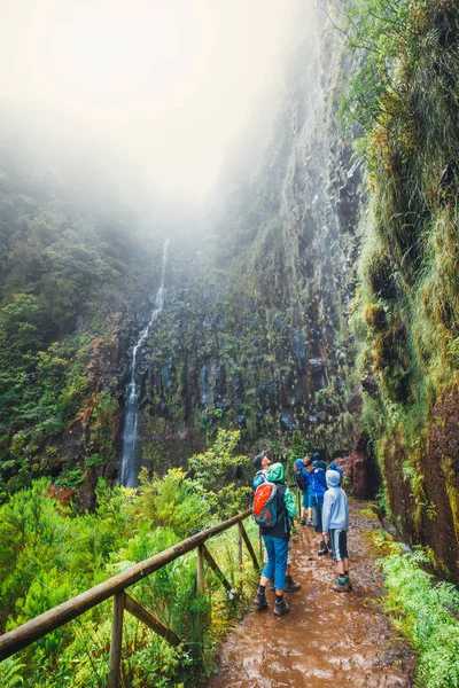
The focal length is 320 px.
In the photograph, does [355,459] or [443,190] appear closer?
[443,190]

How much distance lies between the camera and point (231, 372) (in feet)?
60.8

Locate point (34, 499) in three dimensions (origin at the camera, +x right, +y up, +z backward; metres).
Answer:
(-2.79, -2.23, -4.63)

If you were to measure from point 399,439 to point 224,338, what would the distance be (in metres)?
14.5

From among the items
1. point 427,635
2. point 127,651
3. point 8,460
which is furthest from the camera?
point 8,460

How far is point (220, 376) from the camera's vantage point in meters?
18.8

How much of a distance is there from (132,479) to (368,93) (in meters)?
17.7

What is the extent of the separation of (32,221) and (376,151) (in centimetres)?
2801

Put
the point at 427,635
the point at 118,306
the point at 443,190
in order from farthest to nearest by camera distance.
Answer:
the point at 118,306
the point at 443,190
the point at 427,635

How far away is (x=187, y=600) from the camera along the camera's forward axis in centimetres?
296

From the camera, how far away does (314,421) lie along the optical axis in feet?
47.6

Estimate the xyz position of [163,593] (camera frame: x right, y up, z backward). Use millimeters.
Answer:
(-574, -2173, -2809)

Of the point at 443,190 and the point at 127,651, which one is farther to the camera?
the point at 443,190

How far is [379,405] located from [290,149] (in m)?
17.7

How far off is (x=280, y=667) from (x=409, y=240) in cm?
522

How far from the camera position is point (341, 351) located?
1315cm

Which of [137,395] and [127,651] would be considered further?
[137,395]

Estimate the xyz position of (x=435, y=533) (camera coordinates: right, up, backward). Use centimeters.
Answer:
(273, -252, -428)

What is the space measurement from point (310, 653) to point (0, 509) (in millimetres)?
4344

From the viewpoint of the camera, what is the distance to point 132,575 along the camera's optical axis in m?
2.15

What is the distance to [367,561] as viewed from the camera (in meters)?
5.58

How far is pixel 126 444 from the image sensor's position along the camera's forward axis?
17.8 m

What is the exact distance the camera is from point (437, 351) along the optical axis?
4.02 meters
